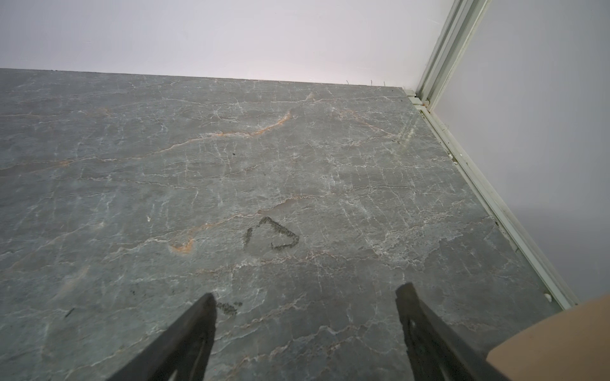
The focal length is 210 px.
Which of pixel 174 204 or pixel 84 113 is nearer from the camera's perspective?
pixel 174 204

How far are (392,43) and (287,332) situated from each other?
429 millimetres

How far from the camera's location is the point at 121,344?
13.9 centimetres

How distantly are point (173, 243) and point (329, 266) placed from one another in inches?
5.28

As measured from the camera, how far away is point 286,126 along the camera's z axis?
0.299m

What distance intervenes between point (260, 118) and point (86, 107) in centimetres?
23.8

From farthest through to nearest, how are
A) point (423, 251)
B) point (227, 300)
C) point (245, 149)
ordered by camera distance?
point (245, 149) > point (423, 251) > point (227, 300)

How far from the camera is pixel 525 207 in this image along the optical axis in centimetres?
24.2

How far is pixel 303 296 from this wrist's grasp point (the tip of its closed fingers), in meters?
0.076

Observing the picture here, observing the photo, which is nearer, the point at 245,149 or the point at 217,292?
the point at 217,292

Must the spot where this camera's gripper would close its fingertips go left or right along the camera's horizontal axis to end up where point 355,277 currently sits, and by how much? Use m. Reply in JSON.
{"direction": "right", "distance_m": 0.039}

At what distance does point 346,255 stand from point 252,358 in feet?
0.318

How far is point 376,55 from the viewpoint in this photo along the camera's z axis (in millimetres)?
384

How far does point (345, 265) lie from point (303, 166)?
116mm

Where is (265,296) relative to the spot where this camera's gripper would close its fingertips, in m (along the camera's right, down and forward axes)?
(-0.032, 0.030, 0.068)

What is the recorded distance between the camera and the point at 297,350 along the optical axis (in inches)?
5.64

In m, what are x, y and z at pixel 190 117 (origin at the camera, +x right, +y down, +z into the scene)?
(-0.165, -0.086, 0.297)

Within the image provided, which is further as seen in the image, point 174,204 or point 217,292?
point 174,204

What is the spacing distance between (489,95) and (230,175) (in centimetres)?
36.0

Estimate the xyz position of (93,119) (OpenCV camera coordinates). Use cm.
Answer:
(-28.4, -7.9, 28.2)

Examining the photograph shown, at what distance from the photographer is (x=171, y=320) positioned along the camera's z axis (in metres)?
0.149

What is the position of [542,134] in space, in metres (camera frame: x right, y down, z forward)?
(0.253, -0.050, 0.232)

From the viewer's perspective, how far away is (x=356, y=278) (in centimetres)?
17.5

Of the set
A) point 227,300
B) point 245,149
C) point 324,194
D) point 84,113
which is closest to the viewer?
point 227,300

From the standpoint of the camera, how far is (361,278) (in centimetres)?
17.6

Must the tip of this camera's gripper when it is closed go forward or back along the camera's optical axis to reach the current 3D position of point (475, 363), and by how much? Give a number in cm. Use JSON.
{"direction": "back", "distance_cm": 3.5}

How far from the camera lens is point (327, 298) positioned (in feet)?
0.540
